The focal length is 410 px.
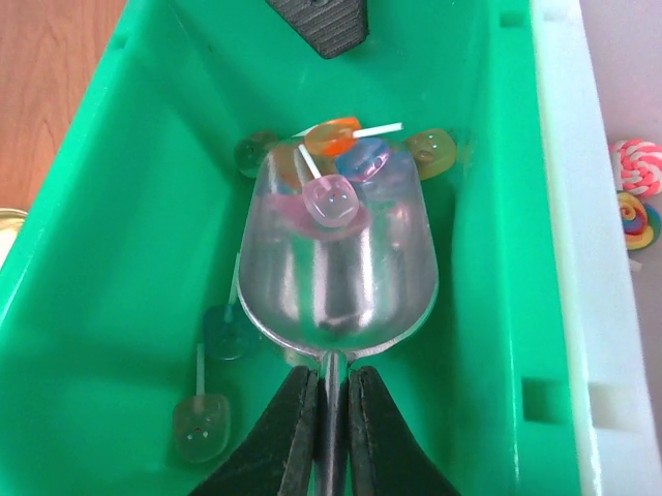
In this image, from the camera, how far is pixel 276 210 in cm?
13.6

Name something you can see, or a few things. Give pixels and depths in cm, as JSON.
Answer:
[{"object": "candies", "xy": [333, 197], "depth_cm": 13.6}, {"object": "white bin", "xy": [564, 259], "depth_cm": 7.0}, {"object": "metal scoop", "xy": [336, 280], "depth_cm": 12.2}]

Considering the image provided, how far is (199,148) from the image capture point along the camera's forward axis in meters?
0.158

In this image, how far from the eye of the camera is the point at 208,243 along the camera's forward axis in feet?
0.537

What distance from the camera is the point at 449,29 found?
0.408 feet

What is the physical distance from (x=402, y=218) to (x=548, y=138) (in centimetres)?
5.9

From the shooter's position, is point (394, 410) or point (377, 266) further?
point (377, 266)

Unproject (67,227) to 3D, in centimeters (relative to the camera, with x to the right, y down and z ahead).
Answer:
(-6.7, -0.5, 10.2)

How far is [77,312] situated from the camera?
0.105 meters

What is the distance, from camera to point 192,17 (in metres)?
0.133

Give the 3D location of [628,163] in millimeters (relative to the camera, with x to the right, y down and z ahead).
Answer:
(109, -31, 148)

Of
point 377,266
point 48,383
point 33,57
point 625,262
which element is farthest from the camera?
point 33,57

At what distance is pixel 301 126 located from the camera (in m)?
0.172

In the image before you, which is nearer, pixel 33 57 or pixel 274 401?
pixel 274 401

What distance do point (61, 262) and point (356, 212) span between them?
8.5cm

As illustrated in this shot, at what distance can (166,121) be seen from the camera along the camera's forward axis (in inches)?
5.46

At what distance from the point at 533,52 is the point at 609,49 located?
0.057 meters

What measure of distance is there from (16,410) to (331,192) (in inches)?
3.98
